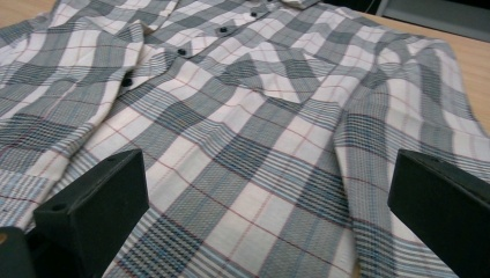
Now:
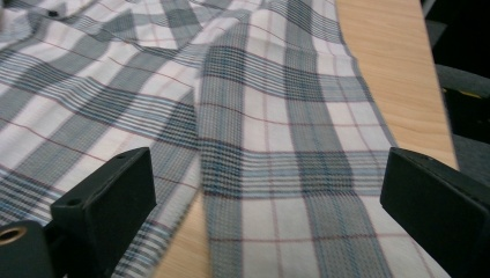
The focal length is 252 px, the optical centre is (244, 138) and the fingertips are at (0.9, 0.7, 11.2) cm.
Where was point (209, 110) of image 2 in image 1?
[360, 187]
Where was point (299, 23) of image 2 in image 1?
[431, 95]
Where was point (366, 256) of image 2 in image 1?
out of view
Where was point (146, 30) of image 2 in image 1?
[269, 80]
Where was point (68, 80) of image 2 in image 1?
[204, 123]
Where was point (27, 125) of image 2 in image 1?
[174, 167]
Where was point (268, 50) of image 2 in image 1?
[406, 124]
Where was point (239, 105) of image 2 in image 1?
[387, 185]
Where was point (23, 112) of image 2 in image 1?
[169, 153]
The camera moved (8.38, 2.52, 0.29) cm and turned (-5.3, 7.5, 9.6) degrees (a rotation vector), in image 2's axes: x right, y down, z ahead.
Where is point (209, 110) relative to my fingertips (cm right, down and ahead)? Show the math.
Same point in image 1: (360, 187)
Lens distortion: small
Without the rotation = (360, 187) rotated by (5.3, -7.5, -9.6) degrees = (325, 145)
Parallax in x = 325 - 209 = 116 px
Pixels from centre = 325 - 244 = 81 px
Depth = (focal length * move right - pixels from centre * move ahead) / parallax = (252 * 8.38 - 81 * 0.29) / 116 = (2111.76 - 23.49) / 116 = 2088.27 / 116 = 18.0 cm
Right of the camera = (x - centre x) * depth / focal length = (209 - 244) * 18.0 / 252 = -2.5 cm
Down from the camera = (y - centre y) * depth / focal length = (110 - 138) * 18.0 / 252 = -2.0 cm
Offset = (right, down, depth) - fingertips = (-2.5, -2.0, 18.0) - (0.9, 0.7, 11.2) = (-3.4, -2.7, 6.8) cm
Is that point where the fingertips would close? no
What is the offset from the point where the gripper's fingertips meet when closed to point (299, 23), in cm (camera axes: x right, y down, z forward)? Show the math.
Same point in image 1: (431, 95)
Lens distortion: small
Without the rotation = (431, 95) rotated by (5.3, -7.5, -9.6) degrees = (377, 49)
Parallax in x = 377 - 299 = 78 px
Pixels from centre = 377 - 244 = 133 px
Depth = (focal length * move right - pixels from centre * move ahead) / parallax = (252 * 8.38 - 133 * 0.29) / 78 = (2111.76 - 38.57) / 78 = 2073.19 / 78 = 26.6 cm
Right of the camera: about 5.9 cm
Down from the camera: about -12.2 cm
Offset = (right, down, depth) - fingertips = (5.9, -12.2, 26.6) - (0.9, 0.7, 11.2) = (5.0, -12.9, 15.4) cm
Is that point where the fingertips would close? no
